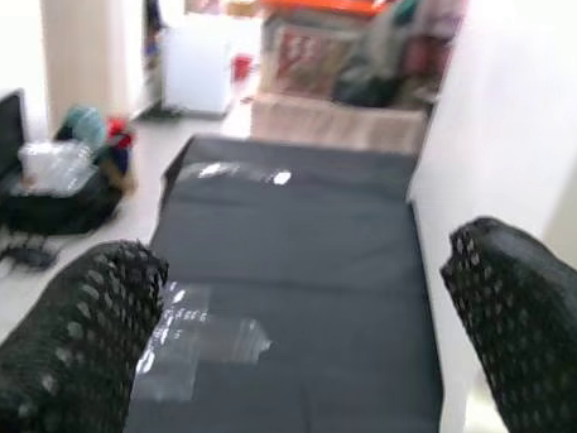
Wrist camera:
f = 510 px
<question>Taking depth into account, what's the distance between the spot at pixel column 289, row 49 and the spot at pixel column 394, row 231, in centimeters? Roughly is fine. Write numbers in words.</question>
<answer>Ninety-two centimetres</answer>
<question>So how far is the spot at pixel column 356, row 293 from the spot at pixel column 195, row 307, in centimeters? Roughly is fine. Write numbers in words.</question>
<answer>Fifteen centimetres</answer>
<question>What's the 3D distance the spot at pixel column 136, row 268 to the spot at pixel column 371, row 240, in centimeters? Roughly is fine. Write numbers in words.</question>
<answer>Fifty centimetres</answer>
